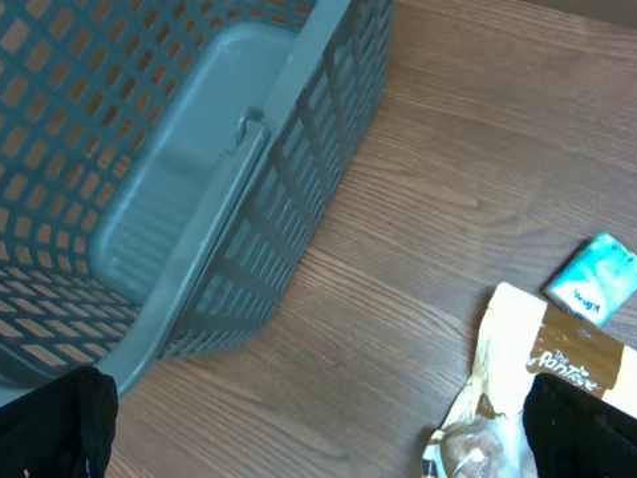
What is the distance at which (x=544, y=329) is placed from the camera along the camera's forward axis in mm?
361

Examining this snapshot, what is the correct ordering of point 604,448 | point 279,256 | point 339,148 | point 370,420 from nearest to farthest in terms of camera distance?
point 604,448 → point 279,256 → point 339,148 → point 370,420

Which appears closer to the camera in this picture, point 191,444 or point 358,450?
point 358,450

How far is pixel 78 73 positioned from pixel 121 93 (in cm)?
5.1

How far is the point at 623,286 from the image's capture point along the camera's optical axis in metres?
0.375

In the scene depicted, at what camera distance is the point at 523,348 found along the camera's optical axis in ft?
1.176

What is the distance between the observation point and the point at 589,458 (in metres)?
0.075

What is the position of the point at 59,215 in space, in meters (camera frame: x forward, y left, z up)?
(0.433, 0.263, 0.023)

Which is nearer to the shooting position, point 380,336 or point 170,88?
point 380,336

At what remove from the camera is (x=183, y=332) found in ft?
0.823

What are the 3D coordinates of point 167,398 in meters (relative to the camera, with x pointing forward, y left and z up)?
(0.449, 0.158, -0.168)

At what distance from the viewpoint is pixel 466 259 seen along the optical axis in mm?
435

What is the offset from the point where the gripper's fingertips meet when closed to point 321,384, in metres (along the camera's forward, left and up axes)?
(0.331, -0.005, -0.110)

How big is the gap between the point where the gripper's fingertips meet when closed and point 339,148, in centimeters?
30.8

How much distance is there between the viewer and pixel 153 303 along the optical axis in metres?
0.179

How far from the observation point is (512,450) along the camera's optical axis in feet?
1.184

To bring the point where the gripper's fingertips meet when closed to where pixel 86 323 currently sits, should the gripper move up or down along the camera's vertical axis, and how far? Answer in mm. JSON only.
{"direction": "down", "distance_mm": 32}

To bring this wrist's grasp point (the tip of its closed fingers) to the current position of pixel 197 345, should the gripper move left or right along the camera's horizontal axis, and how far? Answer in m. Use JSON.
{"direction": "left", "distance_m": 0.080}

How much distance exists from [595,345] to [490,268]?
0.110 metres

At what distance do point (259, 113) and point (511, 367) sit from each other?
298 mm

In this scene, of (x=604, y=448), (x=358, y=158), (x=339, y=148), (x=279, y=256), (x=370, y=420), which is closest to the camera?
(x=604, y=448)

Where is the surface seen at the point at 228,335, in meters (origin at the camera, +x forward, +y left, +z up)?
(0.335, 0.070, -0.075)

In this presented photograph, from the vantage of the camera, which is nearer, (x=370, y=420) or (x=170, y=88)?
(x=370, y=420)

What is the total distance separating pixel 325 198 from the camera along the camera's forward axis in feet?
1.371

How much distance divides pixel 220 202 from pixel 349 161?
0.277 metres

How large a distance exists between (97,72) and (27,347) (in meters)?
0.289

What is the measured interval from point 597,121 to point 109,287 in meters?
0.550
